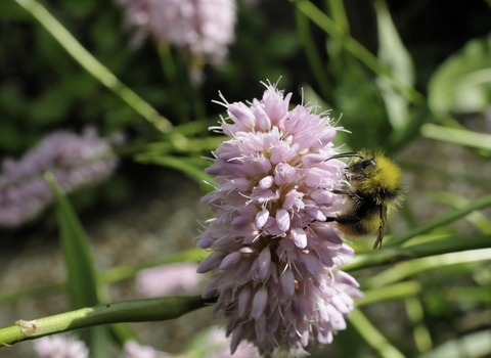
How far apart, point to point, are the bumblebee at <368, 193> and the green leaf at <182, 167> (centimetres)?
Around 4.0 cm.
Estimate the distance from the camera to the green leaf at <182, 167>. Answer in centimetres.
It's about 14.8 cm away.
Need depth of the spot at <364, 223> from the camera. Answer in centimetres.
Maybe 12.0 cm.
does the bumblebee sit closer to the lens than the pink flower head at <169, 280> does
Yes or no?
Yes
Depth to the spot at <479, 95>, please. Answer in centimetres.
20.3 cm.
What's the camera depth reading for the spot at <186, 274> (centimetres)?
I'd say 26.1 cm.
Between the spot at <186, 274> and the pink flower head at <169, 280>, what's the distance (centimetres)?
That's roughly 0.6 cm.
What's the spatial distance between the spot at <479, 95> and the spot at <101, 170> (centimetres)?
I get 9.8 cm.
